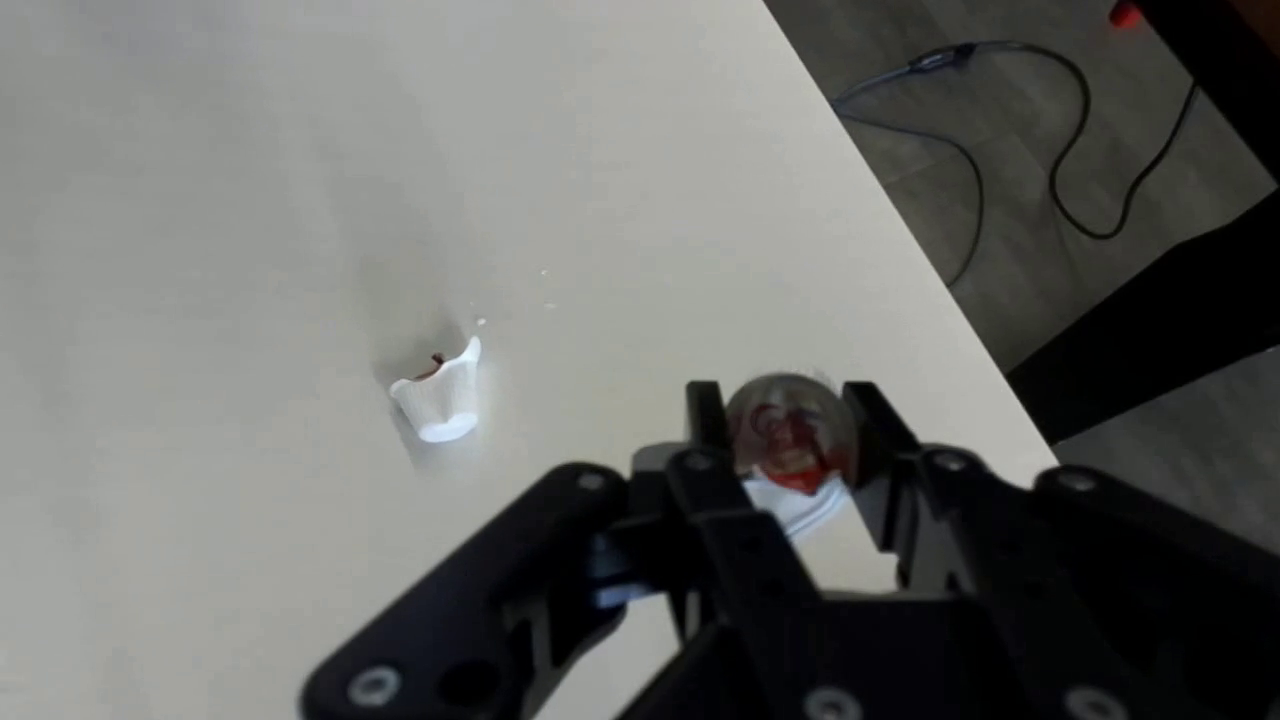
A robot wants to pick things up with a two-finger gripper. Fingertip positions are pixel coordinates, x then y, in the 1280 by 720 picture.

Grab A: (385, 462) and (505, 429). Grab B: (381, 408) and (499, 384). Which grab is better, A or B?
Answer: B

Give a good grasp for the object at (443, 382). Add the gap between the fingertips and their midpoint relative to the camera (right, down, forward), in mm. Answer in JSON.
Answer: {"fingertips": [[423, 348], [492, 439]], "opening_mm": 58, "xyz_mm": [-88, 14, 345]}

